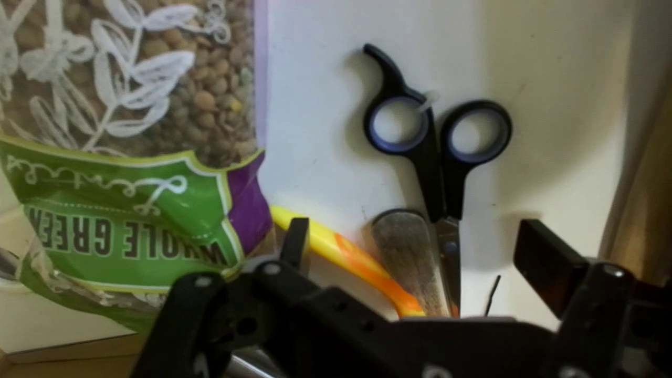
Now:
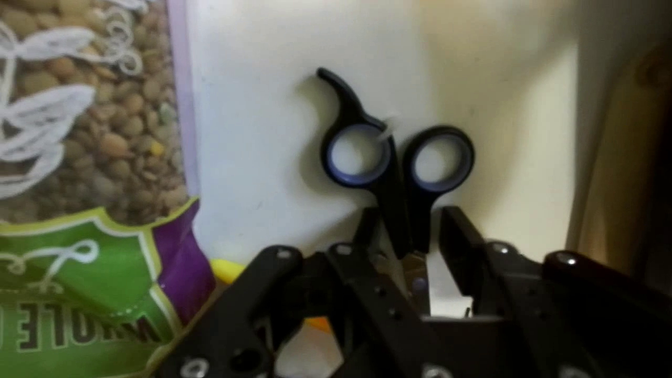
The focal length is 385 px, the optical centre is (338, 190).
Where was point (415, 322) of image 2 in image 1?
on the gripper
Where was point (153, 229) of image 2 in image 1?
[228, 172]
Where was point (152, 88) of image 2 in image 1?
[236, 54]
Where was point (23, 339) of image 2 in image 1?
[127, 249]
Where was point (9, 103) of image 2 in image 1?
[135, 63]
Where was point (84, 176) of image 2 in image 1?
[180, 124]
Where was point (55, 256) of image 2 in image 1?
[156, 185]
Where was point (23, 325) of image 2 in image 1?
[127, 238]
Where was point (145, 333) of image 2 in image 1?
[216, 255]
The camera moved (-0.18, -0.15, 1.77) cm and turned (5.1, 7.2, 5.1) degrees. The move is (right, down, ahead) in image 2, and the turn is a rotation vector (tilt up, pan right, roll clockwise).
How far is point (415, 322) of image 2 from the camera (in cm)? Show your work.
Same point in image 1: it moves with the camera, so can't triangulate
Estimated depth: about 8.5 cm
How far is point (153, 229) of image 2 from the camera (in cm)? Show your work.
Same point in image 1: (228, 172)
Lens distortion: small
Without the rotation = (228, 172) rotated by (-5.1, -7.2, -5.1) degrees = (174, 219)
Parallax in x = 174 - 153 = 21 px
Pixels from centre = 174 - 338 = -164 px
Depth = (focal length * move right - pixels from centre * move ahead) / parallax = (385 * (-0.18) - (-164) * 1.77) / 21 = (-69.3 - (-290.28)) / 21 = 220.98 / 21 = 10.5 cm
